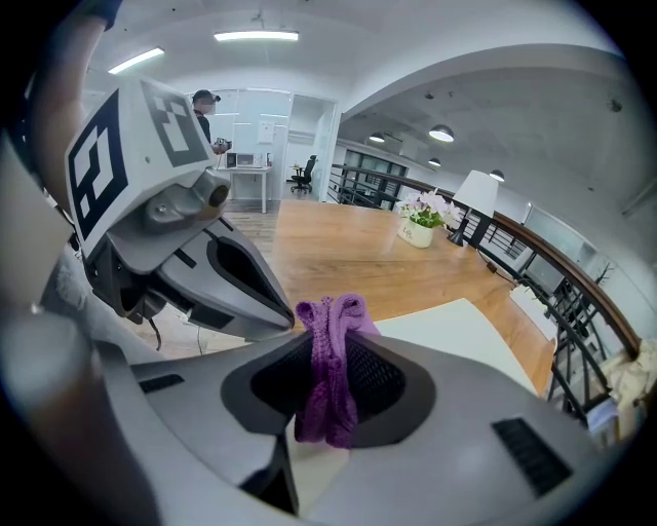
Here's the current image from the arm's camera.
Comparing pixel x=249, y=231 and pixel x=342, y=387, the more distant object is pixel x=249, y=231.
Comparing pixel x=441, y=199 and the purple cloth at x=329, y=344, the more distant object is pixel x=441, y=199.
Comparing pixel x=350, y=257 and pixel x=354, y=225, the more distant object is pixel x=354, y=225.
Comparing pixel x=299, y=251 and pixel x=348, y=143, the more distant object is pixel x=348, y=143.
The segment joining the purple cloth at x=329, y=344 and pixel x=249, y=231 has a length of 93.9 in.
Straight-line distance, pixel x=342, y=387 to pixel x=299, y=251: 12.2 in.
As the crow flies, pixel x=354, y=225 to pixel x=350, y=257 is 9.0 in.
